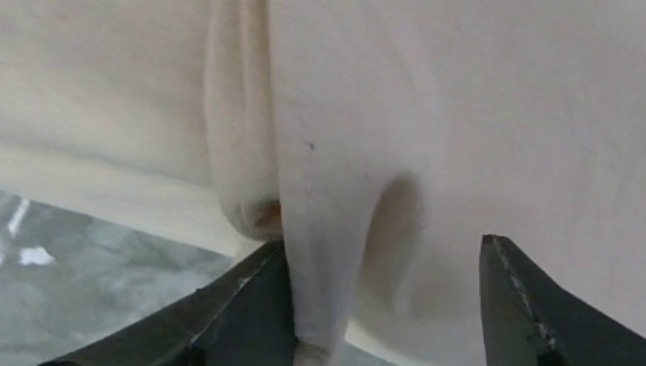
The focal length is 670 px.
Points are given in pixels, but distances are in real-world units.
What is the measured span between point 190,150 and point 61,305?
0.092m

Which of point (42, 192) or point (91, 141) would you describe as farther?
point (42, 192)

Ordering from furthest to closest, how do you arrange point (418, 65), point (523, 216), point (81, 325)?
point (81, 325), point (523, 216), point (418, 65)

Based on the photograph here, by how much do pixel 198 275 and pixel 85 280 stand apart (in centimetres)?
3.4

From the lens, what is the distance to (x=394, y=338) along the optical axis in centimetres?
19.4

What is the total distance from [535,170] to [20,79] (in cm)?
13.6

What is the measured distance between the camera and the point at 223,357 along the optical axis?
0.093 m

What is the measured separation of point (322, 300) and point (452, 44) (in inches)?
2.99

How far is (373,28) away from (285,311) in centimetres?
7.2

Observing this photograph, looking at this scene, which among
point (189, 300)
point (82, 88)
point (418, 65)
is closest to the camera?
point (189, 300)

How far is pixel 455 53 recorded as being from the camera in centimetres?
17.8

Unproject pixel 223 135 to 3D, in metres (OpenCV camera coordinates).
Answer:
(-0.022, -0.011, 0.154)

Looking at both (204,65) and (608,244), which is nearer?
(204,65)

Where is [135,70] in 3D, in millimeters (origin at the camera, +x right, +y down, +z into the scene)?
(-40, -25, 151)

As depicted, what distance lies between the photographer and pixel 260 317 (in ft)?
0.374

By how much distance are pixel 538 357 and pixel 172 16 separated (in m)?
0.111

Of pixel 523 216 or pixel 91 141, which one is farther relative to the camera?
pixel 523 216

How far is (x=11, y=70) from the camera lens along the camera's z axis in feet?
0.476

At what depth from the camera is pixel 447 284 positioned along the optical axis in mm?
194

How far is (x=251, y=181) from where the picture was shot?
0.504ft

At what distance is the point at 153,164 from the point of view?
0.544 ft

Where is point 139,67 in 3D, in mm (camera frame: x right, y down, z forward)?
(-39, -25, 152)

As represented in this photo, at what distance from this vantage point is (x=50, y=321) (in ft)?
0.735
